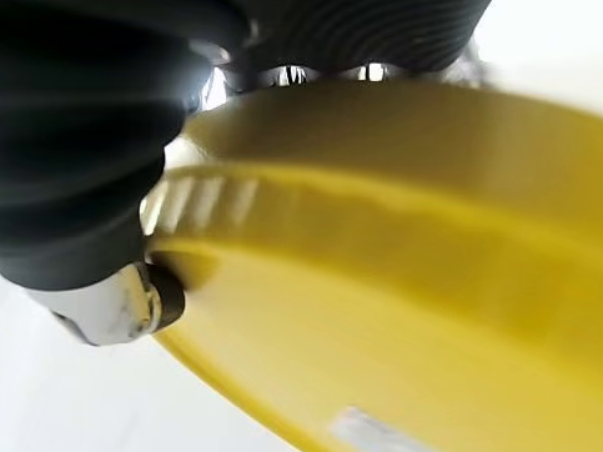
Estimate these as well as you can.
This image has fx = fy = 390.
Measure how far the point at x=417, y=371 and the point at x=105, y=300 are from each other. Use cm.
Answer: 8.1 centimeters
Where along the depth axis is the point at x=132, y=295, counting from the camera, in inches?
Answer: 3.4 inches
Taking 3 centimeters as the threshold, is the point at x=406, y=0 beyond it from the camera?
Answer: Yes
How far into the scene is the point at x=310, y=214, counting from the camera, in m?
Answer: 0.067 meters
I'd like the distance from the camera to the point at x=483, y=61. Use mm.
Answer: 334 millimeters
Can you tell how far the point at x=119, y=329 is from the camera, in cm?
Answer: 9.1 centimeters
